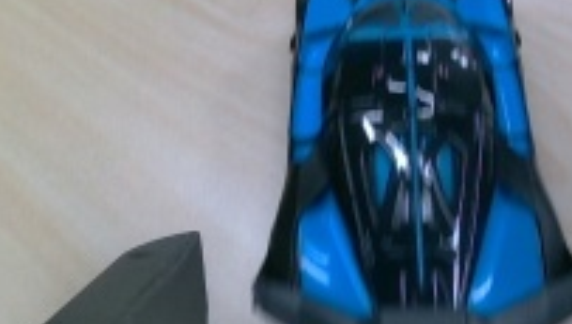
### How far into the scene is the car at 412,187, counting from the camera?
Roughly 5.4 inches from the viewpoint.

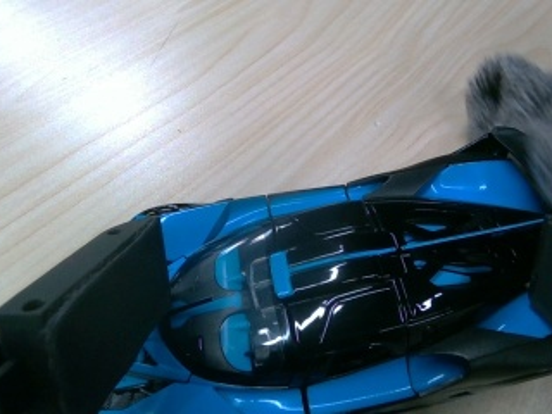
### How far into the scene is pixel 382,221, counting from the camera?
Roughly 4.0 inches from the viewpoint.

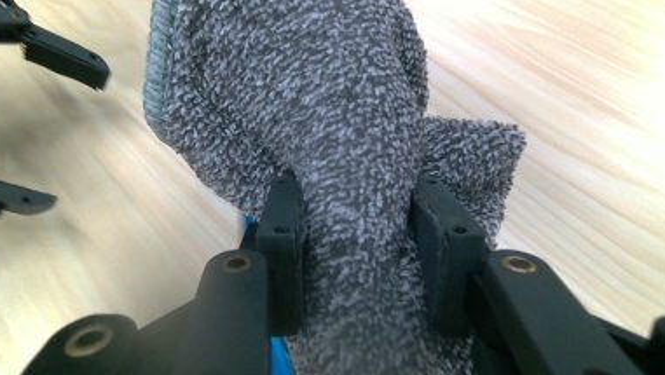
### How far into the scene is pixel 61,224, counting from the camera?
Roughly 8.0 inches from the viewpoint.

